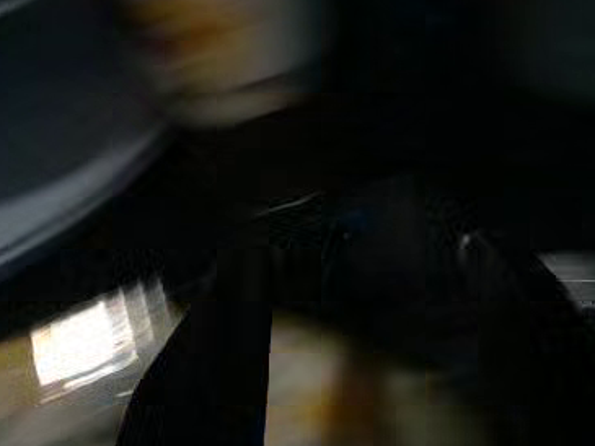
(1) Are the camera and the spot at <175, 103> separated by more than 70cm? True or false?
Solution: false
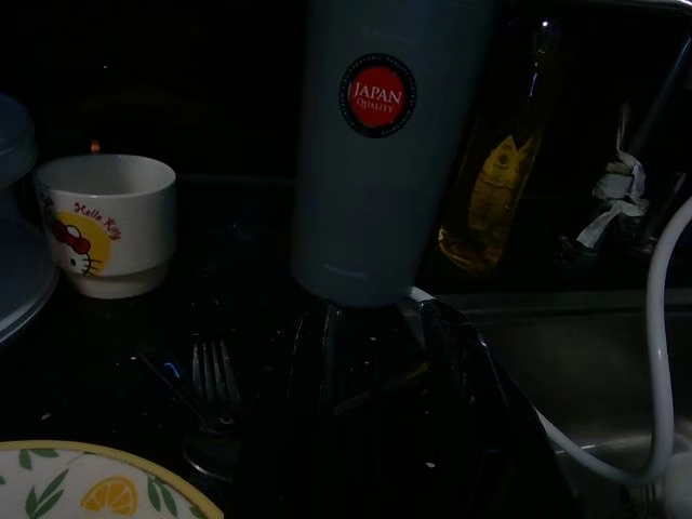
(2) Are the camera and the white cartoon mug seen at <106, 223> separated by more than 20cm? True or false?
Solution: true
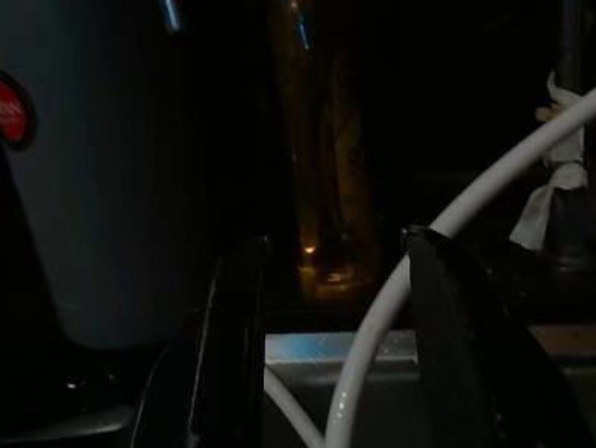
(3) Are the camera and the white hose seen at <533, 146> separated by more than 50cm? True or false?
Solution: false
